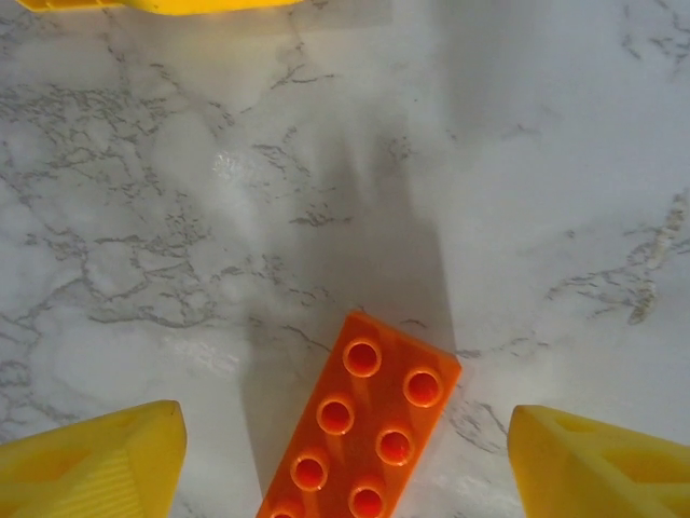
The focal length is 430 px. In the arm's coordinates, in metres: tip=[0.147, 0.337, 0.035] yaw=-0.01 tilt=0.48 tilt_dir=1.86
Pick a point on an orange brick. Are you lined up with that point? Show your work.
Orange brick: pixel (382, 393)
Where the gripper would land: (354, 411)
Error right in the picture ≈ 0.007 m
Error up in the picture ≈ 0.005 m
Picture right, in the arm's axes = (cos(yaw), sin(yaw)) = (cos(-0.01), sin(-0.01)) = (1.000, -0.010)
Picture up, in the arm's axes = (-sin(yaw), cos(yaw)) = (0.010, 1.000)
Move = error right * picture right + error up * picture up = 0.007 * (1.000, -0.010) + 0.005 * (0.010, 1.000) = (0.007, 0.005) m
New position = tip + move = (0.147, 0.337) + (0.007, 0.005) = (0.154, 0.342) m
Length of the move = sqrt(0.007^2 + 0.005^2) = 0.009 m
Lined up (within 0.02 m)? 0.009 < 0.02, so yes
